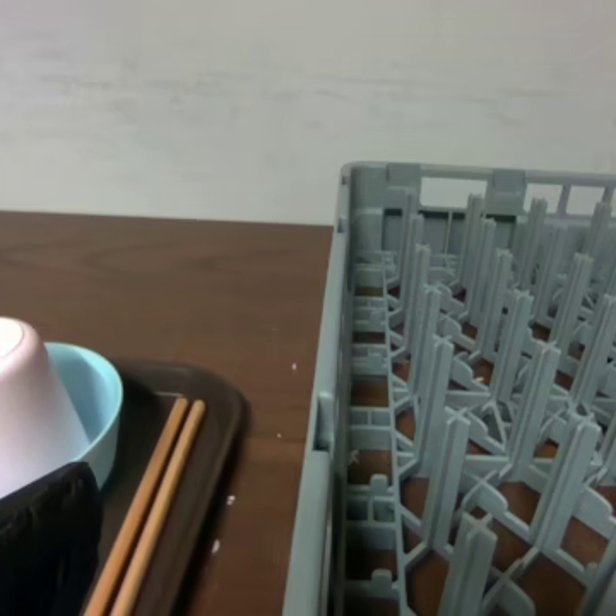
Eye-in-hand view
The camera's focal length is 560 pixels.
> How much do the fingers need to go left or right to get in line with the black tray near (158, 382)?
13.3 centimeters left
> So how far away from us is the black tray near (158, 382) in this picture?
36.7 centimeters
